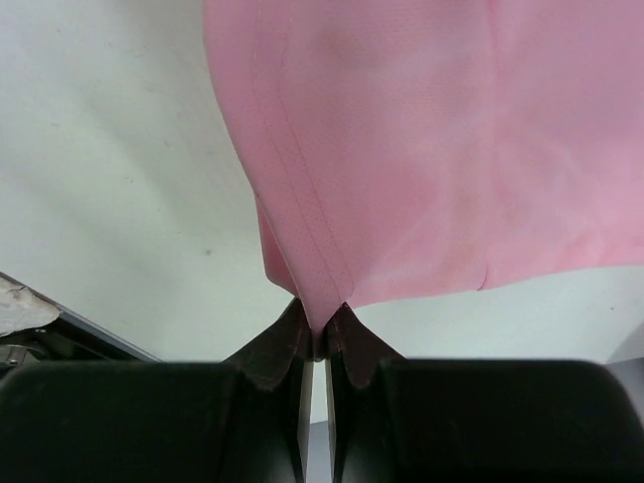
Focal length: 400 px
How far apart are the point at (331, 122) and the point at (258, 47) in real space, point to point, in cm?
3.4 centimetres
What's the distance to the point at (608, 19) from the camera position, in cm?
11.7 centimetres
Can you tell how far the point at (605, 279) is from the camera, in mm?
260 millimetres
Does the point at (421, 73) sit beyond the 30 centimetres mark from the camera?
no
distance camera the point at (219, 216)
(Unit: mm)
168 millimetres
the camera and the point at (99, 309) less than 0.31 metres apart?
yes
